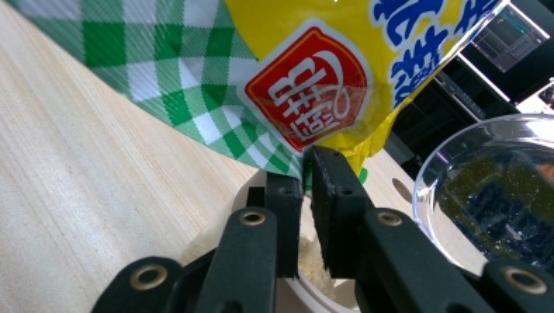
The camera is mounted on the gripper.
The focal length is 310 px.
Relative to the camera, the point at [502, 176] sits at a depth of 14.0 cm.
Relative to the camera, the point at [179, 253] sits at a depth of 18.2 cm.
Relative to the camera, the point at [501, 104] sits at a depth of 155.8 cm.
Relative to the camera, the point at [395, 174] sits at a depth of 51.9 cm.
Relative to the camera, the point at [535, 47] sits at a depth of 143.8 cm.
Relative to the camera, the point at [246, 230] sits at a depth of 6.7 cm.
